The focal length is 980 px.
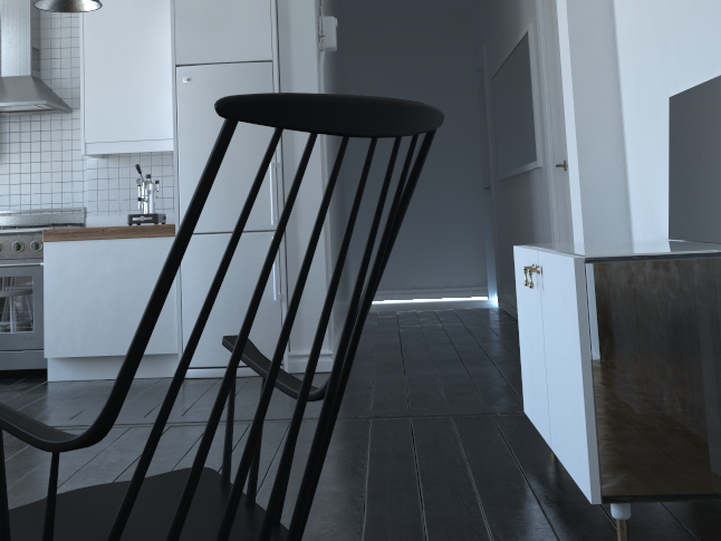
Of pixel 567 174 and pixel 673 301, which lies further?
pixel 673 301

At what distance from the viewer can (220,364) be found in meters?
5.72

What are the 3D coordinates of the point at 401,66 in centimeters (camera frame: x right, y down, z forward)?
(45, -220, 1047)

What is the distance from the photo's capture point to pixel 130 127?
6.01m

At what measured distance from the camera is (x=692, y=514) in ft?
9.58

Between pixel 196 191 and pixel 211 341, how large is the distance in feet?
15.2

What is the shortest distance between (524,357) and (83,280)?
3012 millimetres

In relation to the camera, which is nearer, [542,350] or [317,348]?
[317,348]

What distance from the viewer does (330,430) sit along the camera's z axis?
156cm

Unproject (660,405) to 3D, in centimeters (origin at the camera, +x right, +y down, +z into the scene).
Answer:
(212, 93, 731)

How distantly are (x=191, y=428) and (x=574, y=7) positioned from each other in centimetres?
246

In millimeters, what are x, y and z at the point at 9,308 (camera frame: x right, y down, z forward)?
(-2106, 225, 5955)

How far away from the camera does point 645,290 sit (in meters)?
7.40

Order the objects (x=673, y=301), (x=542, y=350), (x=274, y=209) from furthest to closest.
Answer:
(x=673, y=301) > (x=274, y=209) > (x=542, y=350)

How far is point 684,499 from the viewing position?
3.31 meters

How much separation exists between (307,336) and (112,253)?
4.04 feet

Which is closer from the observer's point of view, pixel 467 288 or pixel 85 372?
pixel 85 372

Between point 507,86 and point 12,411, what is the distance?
6669 mm

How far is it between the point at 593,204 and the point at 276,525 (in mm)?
2852

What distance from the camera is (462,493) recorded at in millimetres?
3210

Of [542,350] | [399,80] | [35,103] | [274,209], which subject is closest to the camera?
[542,350]

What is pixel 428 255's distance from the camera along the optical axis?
10.6m

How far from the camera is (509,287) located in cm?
865
